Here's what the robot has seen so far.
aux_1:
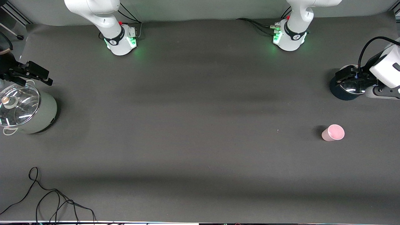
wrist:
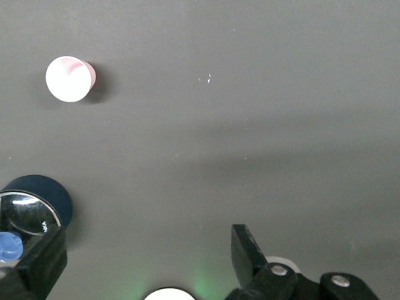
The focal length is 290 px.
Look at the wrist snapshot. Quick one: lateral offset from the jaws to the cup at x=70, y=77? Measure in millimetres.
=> left 161
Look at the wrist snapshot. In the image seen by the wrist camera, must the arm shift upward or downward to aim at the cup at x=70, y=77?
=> up
